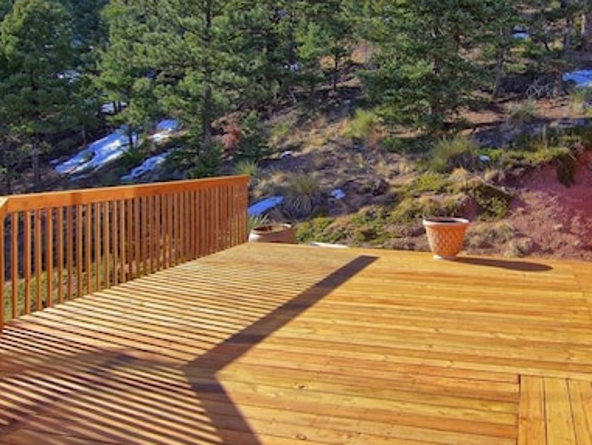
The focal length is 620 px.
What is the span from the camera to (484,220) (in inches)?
400

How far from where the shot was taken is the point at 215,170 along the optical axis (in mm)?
14953

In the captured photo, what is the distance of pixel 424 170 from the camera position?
11646 millimetres

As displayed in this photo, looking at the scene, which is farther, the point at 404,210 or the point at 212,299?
the point at 404,210

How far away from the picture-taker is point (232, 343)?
11.8 ft

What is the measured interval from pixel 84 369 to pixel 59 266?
1530mm

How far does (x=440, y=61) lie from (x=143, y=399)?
426 inches

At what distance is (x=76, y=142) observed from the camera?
23.0 m

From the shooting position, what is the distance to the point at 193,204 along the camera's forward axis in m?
6.31

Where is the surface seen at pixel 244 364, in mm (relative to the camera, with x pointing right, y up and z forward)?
(-253, -725, 3234)

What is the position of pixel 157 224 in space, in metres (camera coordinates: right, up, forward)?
(-1.22, -0.02, 5.71)

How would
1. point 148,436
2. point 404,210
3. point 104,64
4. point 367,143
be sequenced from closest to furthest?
point 148,436, point 404,210, point 367,143, point 104,64

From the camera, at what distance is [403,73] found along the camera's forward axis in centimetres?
1216

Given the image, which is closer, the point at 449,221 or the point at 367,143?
the point at 449,221

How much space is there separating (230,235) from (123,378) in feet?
13.4

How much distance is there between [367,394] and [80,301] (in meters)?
2.70

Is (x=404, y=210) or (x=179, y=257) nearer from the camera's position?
(x=179, y=257)

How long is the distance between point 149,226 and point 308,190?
245 inches

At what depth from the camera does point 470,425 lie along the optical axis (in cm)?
243

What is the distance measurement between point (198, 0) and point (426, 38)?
5.90 m

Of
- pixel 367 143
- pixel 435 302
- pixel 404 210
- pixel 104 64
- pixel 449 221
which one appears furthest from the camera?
pixel 104 64

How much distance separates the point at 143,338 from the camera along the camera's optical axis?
3770 millimetres

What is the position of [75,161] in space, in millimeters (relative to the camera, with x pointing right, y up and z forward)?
(-7204, 2050, 21369)
